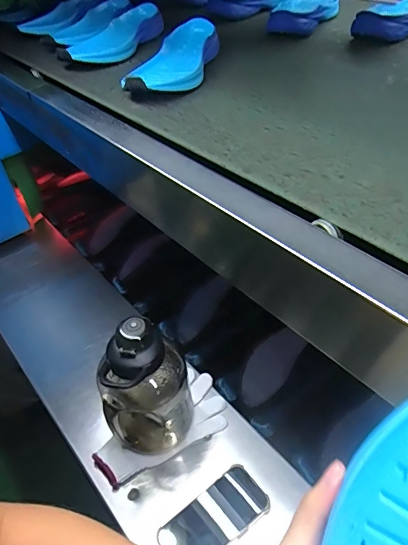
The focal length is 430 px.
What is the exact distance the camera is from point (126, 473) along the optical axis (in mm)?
632

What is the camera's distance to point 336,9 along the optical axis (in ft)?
2.853

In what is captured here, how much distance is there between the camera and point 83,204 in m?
1.185

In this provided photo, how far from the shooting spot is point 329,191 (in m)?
0.422

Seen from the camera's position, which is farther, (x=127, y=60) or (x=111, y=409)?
(x=127, y=60)

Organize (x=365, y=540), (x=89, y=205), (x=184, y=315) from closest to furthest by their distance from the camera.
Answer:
(x=365, y=540)
(x=184, y=315)
(x=89, y=205)

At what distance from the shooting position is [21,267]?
3.134ft

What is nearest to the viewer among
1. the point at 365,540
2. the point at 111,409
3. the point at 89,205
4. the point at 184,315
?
the point at 365,540

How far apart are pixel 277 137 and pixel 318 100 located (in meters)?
0.109

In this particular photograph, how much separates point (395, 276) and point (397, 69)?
46.0cm

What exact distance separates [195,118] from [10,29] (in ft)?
1.801

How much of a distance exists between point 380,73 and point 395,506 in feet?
2.008

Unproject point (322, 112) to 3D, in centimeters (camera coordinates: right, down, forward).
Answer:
(15.2, -20.5, 54.7)

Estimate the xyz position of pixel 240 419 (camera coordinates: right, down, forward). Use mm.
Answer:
(58, 235, 687)

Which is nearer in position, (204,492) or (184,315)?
(204,492)

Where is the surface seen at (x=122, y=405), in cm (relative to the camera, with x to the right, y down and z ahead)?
(-11.0, 17.9, 58.2)

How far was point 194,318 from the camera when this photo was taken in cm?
87.0

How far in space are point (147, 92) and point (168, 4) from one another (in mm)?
506

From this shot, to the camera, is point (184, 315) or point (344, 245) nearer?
point (344, 245)

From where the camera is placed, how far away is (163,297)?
0.913 m

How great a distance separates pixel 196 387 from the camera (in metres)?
0.729

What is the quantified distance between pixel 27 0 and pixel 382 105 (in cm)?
72.1

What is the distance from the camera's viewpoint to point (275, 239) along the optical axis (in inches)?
14.76
